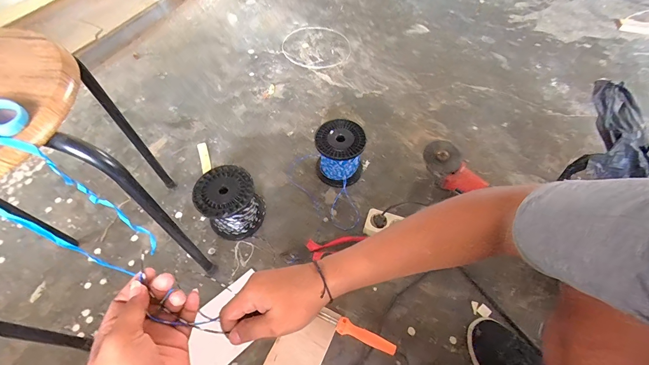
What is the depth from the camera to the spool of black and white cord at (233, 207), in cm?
69.3
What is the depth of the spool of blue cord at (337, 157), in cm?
76.3
